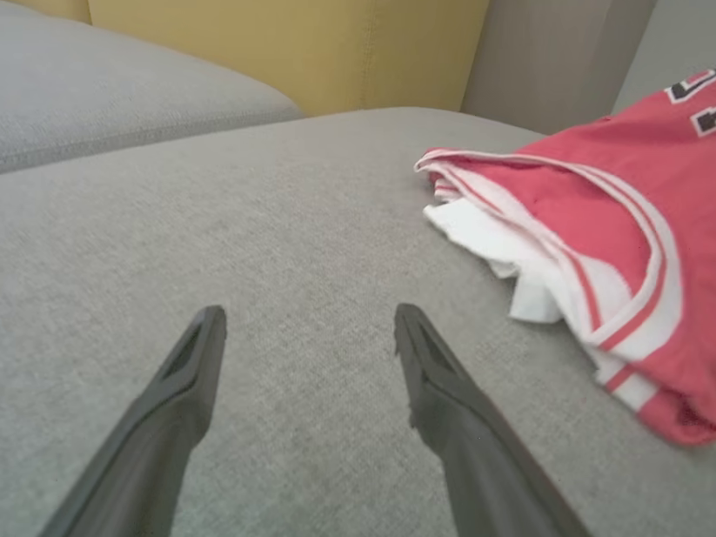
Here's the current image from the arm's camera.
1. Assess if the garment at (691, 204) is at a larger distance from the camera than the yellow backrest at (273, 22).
no
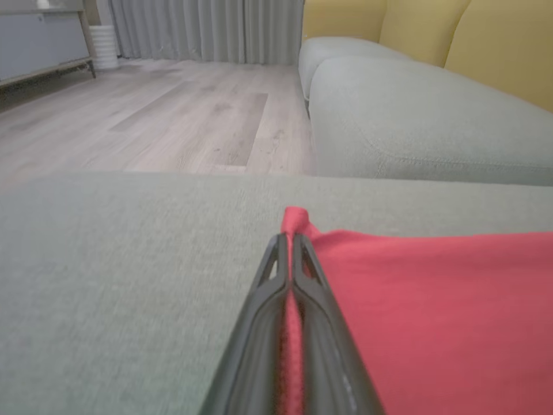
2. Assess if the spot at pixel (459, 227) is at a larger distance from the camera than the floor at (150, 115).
no
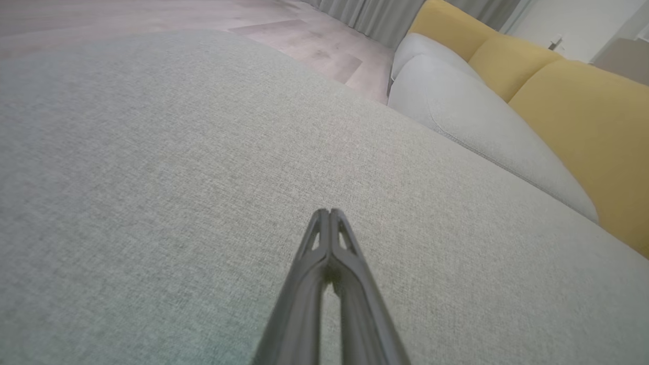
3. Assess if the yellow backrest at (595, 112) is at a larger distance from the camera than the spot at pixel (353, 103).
yes
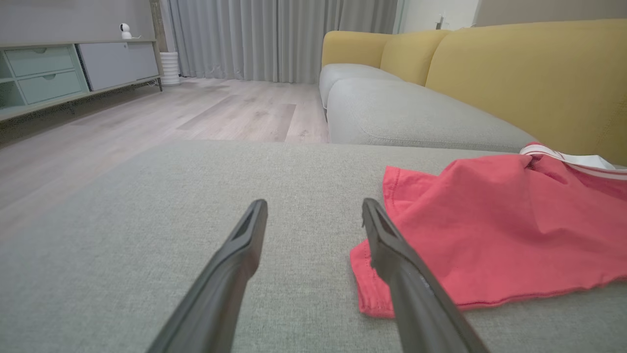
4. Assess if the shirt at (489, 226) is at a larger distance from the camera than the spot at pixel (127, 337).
yes
